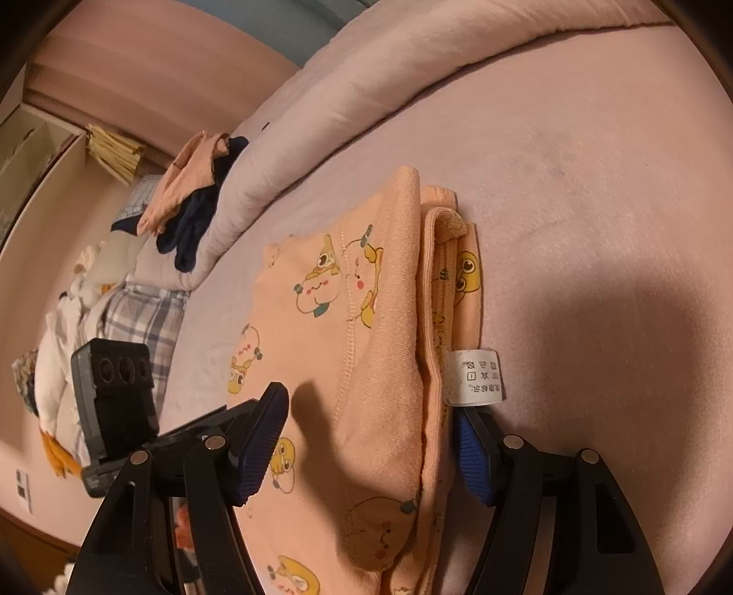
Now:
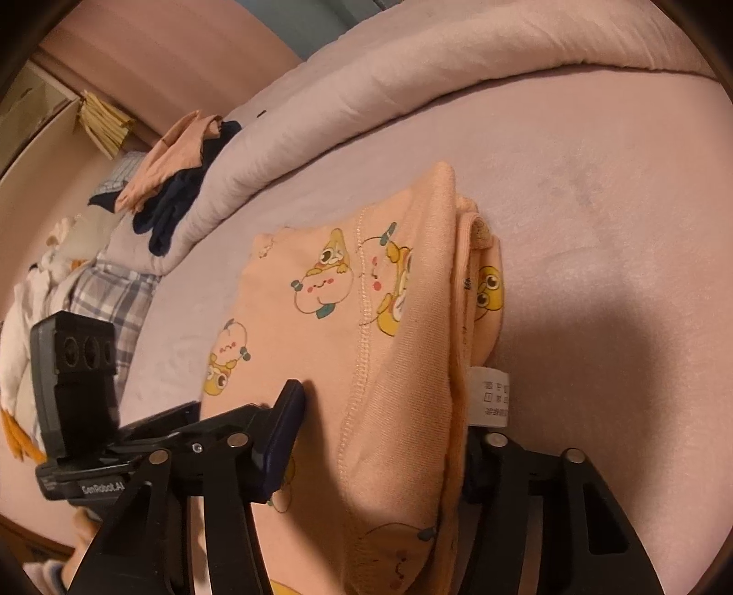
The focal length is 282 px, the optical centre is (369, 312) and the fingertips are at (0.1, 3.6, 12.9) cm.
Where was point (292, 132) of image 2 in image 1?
[290, 145]
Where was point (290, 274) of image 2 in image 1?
[293, 279]
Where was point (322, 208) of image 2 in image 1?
[322, 215]
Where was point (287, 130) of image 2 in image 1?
[285, 143]
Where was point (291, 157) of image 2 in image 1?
[294, 168]
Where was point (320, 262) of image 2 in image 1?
[318, 266]
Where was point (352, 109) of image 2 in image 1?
[341, 116]
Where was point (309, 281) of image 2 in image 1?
[308, 284]
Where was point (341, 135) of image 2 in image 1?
[336, 141]
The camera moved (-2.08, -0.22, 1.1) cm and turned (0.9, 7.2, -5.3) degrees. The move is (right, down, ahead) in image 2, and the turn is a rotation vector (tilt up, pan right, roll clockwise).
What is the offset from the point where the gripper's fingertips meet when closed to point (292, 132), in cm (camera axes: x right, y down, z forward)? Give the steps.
Match in image 1: (290, 145)
Lens distortion: too large to triangulate
Depth ≈ 23.9 cm
Right of the camera ≈ -8.0 cm
Down from the camera ≈ -18.4 cm
Offset = (right, down, depth) - fingertips = (-8.0, -18.4, 23.9) - (0.1, 3.6, 12.9) = (-8.1, -22.0, 11.0) cm
Would closing now pinch that exact spot? no
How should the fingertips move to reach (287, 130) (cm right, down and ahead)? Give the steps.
Match in image 1: (285, 143)
Lens distortion: too large to triangulate
Depth ≈ 24.1 cm
Right of the camera ≈ -8.6 cm
Down from the camera ≈ -19.1 cm
Offset = (right, down, depth) - fingertips = (-8.6, -19.1, 24.1) - (0.1, 3.6, 12.9) = (-8.7, -22.7, 11.2) cm
Would closing now pinch that exact spot? no
